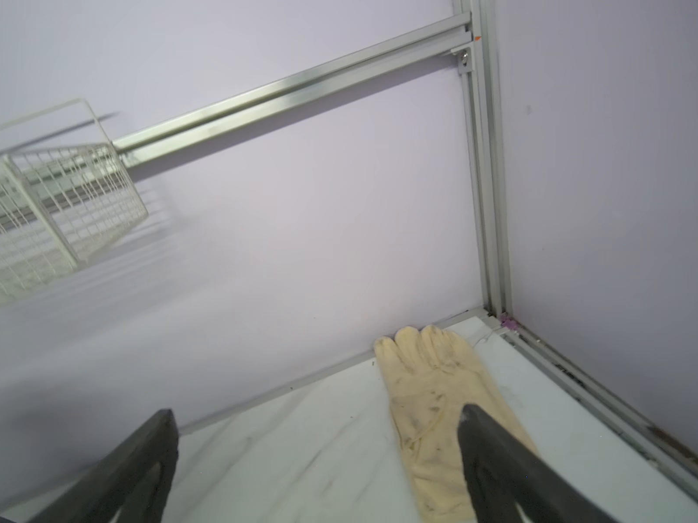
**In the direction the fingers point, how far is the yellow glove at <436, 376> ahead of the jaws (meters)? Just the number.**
0.230

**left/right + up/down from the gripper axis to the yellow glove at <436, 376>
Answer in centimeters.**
right 16.7 / down 23.2

